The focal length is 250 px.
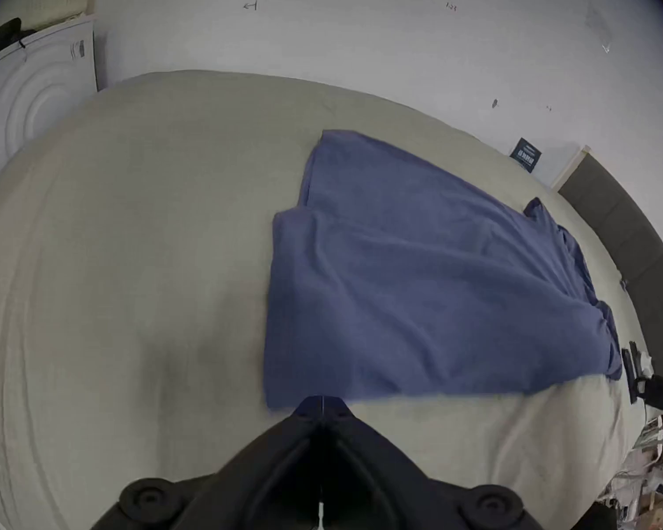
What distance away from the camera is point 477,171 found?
50.2 cm

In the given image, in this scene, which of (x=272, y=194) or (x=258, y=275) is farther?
(x=272, y=194)

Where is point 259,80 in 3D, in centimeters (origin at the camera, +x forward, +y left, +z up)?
(59.7, 20.5, 55.6)

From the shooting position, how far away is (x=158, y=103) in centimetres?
37.5

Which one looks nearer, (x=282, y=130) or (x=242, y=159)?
(x=242, y=159)

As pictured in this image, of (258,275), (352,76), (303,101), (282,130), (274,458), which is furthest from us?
(352,76)

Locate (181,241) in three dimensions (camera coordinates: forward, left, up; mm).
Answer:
(181, 122, 22)

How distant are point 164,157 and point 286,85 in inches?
20.68

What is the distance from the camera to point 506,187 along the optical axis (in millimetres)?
522

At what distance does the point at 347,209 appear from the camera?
0.255 meters

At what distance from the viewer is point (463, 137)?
72.4 cm

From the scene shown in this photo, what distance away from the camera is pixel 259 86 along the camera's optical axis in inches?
21.11

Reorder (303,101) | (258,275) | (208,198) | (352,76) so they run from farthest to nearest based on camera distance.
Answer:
(352,76) > (303,101) > (208,198) > (258,275)

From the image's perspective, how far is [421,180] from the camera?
32.8cm

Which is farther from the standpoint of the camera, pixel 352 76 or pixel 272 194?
pixel 352 76

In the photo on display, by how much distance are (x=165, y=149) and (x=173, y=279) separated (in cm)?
21.4

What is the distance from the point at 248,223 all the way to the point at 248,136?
18.5 centimetres

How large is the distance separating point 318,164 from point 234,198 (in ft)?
0.384

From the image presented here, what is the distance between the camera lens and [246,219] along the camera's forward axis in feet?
0.695

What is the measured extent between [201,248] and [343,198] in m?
0.154

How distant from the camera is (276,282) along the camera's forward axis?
0.603 ft

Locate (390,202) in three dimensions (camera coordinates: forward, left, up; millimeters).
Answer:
(284, -68, 74)
